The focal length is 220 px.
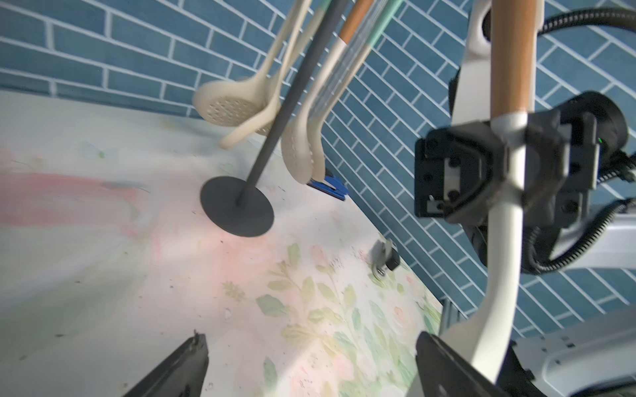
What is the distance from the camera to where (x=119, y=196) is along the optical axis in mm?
302

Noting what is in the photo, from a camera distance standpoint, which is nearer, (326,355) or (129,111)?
(326,355)

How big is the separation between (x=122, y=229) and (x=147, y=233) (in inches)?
1.04

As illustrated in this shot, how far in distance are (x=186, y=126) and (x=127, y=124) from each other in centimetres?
10.6

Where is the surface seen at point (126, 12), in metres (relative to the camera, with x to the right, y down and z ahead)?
(-0.281, -0.288, 0.341)

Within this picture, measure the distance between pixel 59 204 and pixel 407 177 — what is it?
0.73 metres

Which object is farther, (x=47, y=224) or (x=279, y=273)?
(x=279, y=273)

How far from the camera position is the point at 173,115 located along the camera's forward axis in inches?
18.38

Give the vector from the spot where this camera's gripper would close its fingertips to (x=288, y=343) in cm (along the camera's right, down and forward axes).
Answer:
(-3.2, 12.0, 21.4)

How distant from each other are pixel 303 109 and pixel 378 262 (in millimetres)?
393

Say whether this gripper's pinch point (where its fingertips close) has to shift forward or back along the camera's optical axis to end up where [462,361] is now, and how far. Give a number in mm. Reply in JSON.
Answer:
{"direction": "back", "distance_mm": 21}

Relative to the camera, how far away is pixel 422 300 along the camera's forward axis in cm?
59.3

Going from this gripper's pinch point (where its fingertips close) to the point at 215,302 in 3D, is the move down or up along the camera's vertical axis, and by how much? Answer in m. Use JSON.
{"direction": "down", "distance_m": 0.058}

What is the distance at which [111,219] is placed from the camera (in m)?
0.28

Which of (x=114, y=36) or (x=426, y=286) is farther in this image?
(x=426, y=286)

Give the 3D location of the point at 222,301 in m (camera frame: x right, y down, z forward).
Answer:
(-0.116, 0.110, 0.294)

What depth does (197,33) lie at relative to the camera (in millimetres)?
417

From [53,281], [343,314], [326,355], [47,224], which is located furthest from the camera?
[343,314]

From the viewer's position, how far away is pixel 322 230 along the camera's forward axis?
0.52 metres

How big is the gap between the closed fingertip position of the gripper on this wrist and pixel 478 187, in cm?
12.0

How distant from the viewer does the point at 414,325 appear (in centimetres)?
50.5

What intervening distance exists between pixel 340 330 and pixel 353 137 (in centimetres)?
57.9

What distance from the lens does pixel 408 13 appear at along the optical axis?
0.60m

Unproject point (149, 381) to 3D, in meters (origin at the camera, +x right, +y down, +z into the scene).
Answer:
(-0.045, 0.044, 0.062)

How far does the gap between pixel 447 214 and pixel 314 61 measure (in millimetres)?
229

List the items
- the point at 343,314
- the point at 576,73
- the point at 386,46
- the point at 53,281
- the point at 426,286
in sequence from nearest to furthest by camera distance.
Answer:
the point at 53,281 < the point at 343,314 < the point at 576,73 < the point at 386,46 < the point at 426,286

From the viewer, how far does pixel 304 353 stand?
0.32 meters
